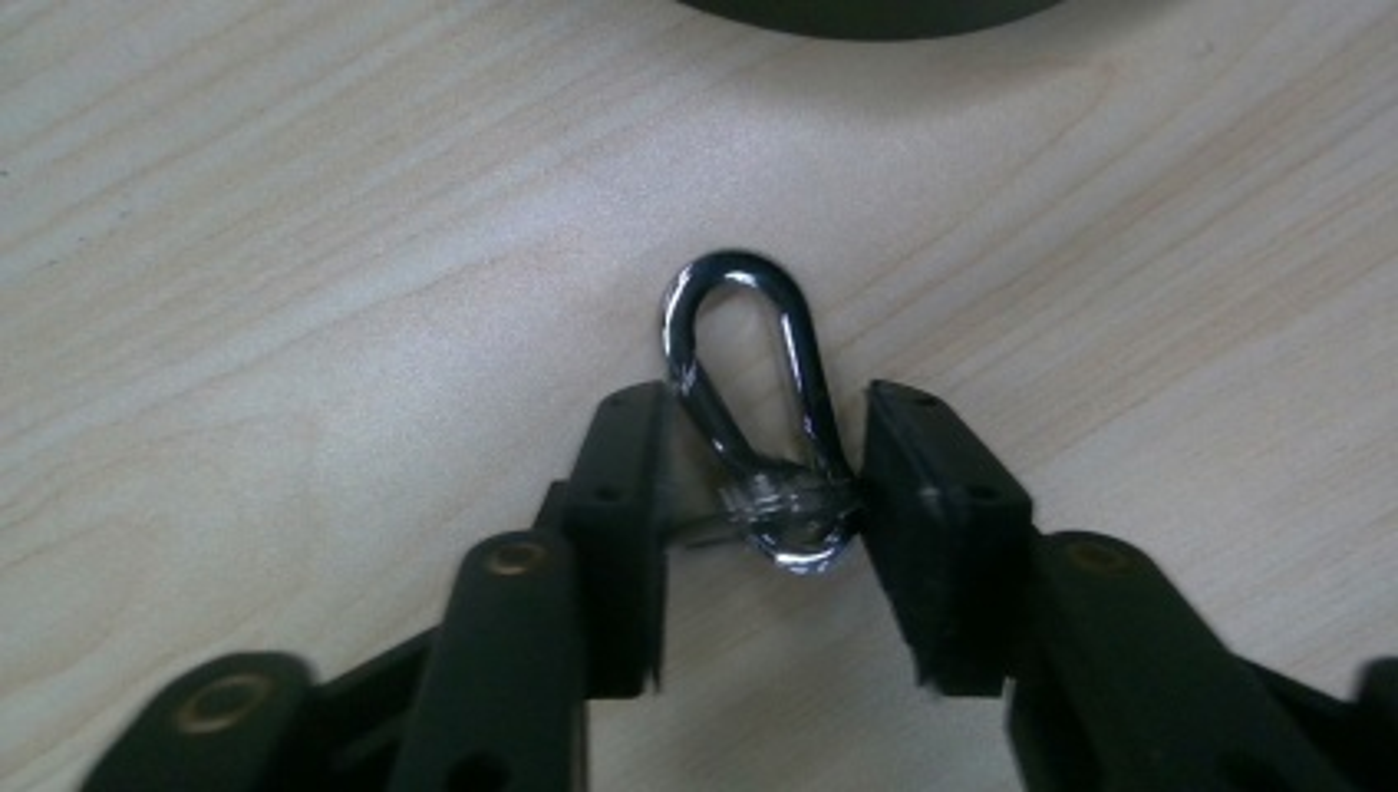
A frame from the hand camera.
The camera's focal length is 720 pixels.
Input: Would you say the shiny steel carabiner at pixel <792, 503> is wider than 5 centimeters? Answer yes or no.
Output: No
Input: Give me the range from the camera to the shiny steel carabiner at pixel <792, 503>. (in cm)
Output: The depth is 9.6 centimeters.
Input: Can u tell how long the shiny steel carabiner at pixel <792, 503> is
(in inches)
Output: 2.0 inches end to end.
